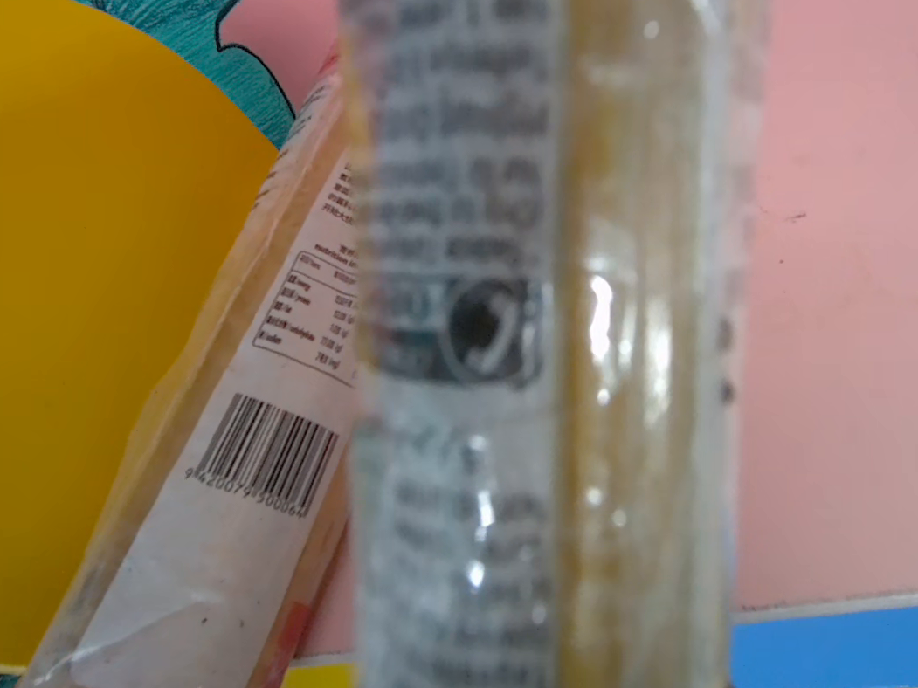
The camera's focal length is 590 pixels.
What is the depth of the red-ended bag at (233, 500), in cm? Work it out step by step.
True span ≈ 5.2 cm
Edge pixels: (136, 448), (334, 555)
Span in pixels = √((334 - 136)² + (555 - 448)²) = 225 px
Depth = focal length × true span / span in pixels = 590 × 5.2 / 225 = 13.6 cm
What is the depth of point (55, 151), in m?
0.183
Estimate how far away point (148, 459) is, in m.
0.137
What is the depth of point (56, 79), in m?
0.188
